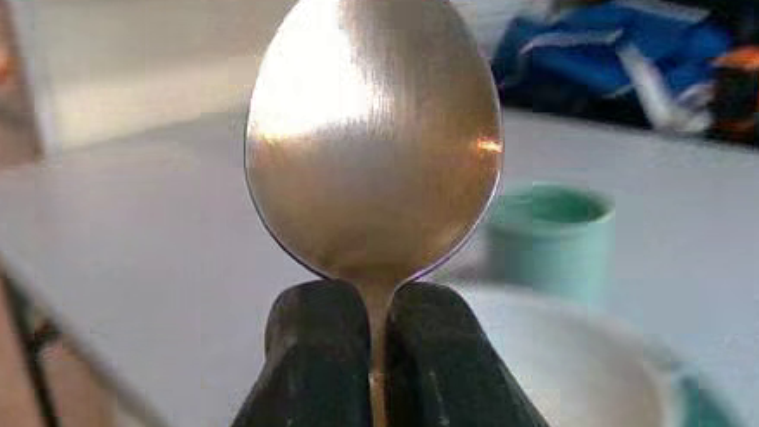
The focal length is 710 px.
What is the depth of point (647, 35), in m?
0.919
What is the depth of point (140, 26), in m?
0.949
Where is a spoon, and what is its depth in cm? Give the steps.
Position in the image: (374, 133)
Edges: (247, 174), (456, 249)
Apparent span = √((456 - 247)² + (249 - 174)²) = 222 px
True span ≈ 3.8 cm
Depth = focal length · true span / apparent span = 710 · 3.8 / 222 = 12.2 cm
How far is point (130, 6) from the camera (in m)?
0.933
